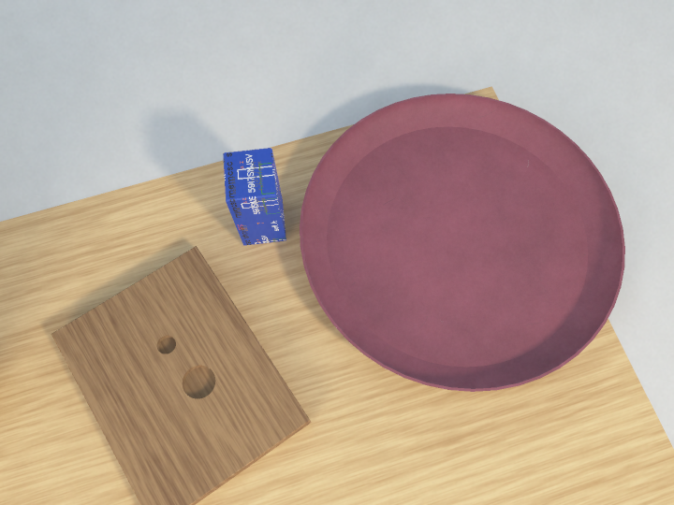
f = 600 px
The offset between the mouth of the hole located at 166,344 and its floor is 0.5 cm.
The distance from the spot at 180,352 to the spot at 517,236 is 23.3 cm.
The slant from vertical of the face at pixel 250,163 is 90 deg.
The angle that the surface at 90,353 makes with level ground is 0 deg.
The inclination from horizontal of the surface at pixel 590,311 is 36 deg.
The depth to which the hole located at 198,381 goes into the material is 0.6 cm.
